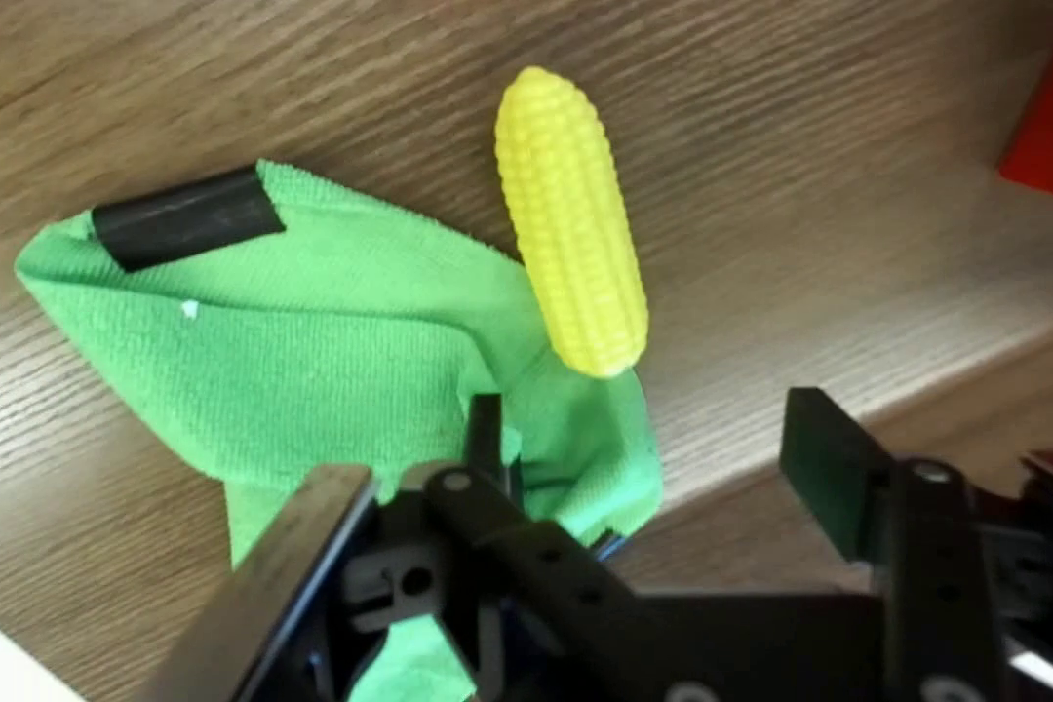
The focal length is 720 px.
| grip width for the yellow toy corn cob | 1.3 in |
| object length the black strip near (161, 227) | 2.1 in |
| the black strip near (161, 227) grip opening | 0.8 in |
